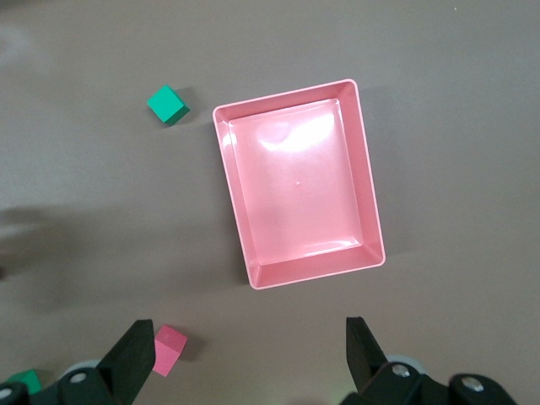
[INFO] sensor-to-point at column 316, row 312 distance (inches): 27.0
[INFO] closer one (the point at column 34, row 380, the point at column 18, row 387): point at column 18, row 387
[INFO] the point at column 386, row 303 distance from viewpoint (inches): 26.9
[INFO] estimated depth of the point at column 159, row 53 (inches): 24.2
